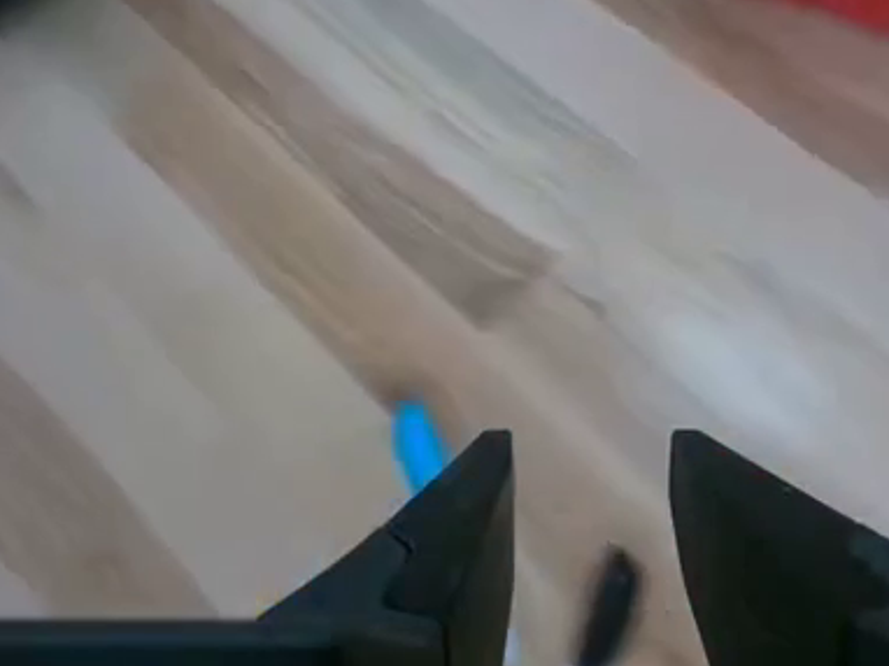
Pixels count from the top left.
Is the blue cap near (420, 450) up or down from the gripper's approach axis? down
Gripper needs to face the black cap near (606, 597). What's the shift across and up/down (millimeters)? right 17mm, then down 107mm
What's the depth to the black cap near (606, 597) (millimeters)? 236mm
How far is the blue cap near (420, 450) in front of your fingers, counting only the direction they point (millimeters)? 130mm
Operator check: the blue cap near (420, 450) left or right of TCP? left
